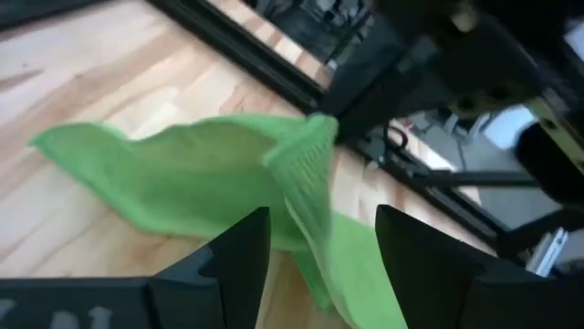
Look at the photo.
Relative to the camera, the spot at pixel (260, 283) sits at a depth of 8 cm.
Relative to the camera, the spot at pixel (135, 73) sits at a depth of 32 cm.
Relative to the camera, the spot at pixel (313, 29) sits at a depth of 266 cm.
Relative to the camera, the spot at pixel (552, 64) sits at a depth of 10 cm.
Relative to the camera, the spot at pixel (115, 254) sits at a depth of 21 cm.
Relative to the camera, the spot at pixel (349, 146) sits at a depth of 47 cm.
